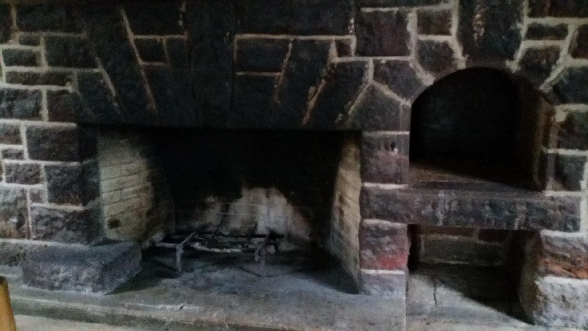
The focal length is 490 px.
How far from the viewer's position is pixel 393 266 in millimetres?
2217

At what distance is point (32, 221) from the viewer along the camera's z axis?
8.28 ft

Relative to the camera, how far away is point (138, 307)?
223 cm

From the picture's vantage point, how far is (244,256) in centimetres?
275

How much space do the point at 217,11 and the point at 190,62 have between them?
0.25 meters

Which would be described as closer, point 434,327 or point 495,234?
point 434,327

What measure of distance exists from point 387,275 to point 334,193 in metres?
0.60

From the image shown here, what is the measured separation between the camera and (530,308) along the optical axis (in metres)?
2.18

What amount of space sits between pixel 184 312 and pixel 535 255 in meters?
1.57

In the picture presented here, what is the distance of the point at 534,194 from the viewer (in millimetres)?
2070

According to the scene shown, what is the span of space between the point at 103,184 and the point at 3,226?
0.56 metres

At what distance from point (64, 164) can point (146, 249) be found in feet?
2.29

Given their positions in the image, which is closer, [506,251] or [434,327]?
[434,327]

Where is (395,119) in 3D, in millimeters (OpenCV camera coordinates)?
(431, -196, 2066)

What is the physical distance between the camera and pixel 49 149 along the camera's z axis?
2.42 m

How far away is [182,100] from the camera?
222 centimetres

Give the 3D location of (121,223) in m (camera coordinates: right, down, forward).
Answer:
(-0.96, 0.32, 2.72)

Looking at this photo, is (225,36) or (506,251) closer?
(225,36)

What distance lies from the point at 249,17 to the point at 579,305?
6.08ft

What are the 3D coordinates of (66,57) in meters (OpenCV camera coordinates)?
(-1.05, -0.50, 2.26)

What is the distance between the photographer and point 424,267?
8.87ft
